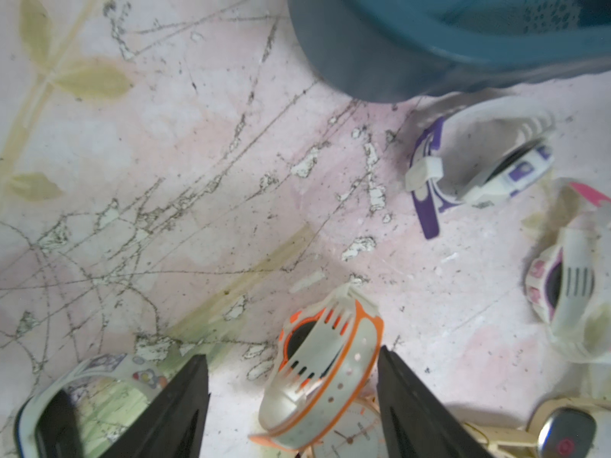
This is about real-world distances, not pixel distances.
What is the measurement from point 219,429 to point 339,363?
80 millimetres

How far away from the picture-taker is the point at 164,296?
0.116 m

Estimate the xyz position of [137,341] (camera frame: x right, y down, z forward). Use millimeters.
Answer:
(-78, 49, 117)

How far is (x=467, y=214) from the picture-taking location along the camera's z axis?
0.436ft

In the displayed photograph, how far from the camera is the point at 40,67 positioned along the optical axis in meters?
0.098

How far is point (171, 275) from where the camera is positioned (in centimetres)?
11.5

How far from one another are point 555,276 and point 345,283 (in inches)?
4.13

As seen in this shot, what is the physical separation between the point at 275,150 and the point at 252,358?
3.69 inches

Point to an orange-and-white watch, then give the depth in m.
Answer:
(325, 357), 0.100 m

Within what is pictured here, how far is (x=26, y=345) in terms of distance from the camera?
11.0cm

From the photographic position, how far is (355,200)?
0.124 meters

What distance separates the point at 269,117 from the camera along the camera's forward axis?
113 mm

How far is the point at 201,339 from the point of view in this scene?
12.1cm

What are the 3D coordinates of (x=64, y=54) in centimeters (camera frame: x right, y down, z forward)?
(-9.8, -6.7, 9.9)

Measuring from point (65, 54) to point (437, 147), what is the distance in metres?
0.155

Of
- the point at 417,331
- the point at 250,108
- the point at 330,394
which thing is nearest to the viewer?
the point at 330,394

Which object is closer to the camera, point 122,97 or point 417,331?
point 122,97

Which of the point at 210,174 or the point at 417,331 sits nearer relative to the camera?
the point at 210,174
